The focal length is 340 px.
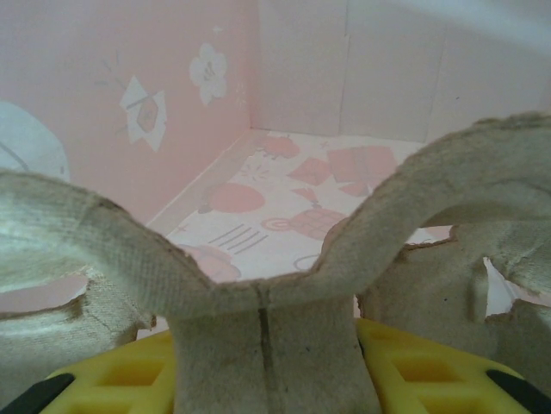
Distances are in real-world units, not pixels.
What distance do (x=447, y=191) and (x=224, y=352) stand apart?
4.8 cm

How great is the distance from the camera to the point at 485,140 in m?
0.06

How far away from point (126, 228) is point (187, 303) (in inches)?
0.61

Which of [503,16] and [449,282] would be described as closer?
[449,282]

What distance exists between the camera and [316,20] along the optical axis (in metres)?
0.24

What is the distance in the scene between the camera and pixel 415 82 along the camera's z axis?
240mm

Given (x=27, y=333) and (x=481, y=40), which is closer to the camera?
(x=27, y=333)

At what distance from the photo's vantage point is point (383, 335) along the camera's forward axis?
0.08m

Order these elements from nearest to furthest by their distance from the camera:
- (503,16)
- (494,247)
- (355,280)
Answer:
(355,280) → (494,247) → (503,16)

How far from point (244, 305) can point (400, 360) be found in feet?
0.12

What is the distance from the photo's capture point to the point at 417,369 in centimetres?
6.9

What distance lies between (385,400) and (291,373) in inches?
0.65

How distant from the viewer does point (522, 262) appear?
8.1 centimetres

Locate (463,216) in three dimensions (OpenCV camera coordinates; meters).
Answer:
(0.041, 0.002, 0.071)

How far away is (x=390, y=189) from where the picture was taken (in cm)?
6.1

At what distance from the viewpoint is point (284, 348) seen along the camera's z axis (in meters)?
0.06

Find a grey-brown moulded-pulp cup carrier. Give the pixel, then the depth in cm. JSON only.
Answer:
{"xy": [258, 285], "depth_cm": 5.7}

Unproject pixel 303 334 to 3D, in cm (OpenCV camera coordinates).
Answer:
(0.5, 2.1, 5.7)
